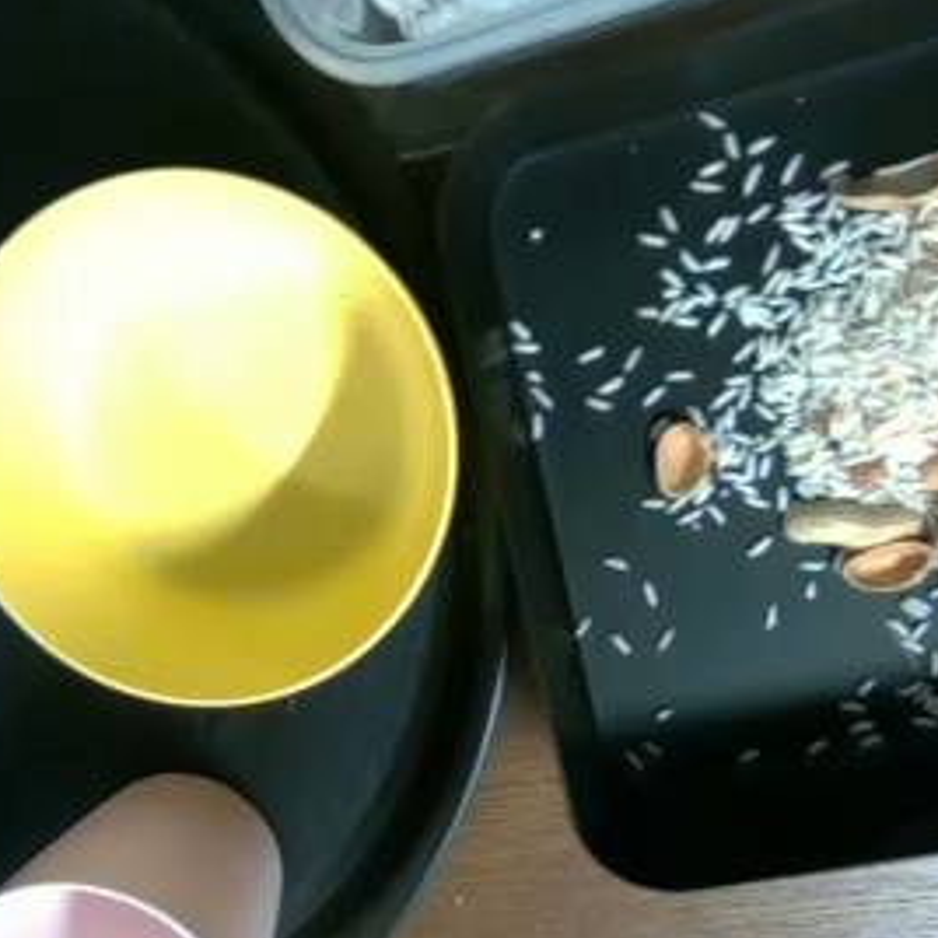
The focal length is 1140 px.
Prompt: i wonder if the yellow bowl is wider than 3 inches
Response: yes

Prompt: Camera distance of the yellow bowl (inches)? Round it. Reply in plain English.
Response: It's 12 inches away.

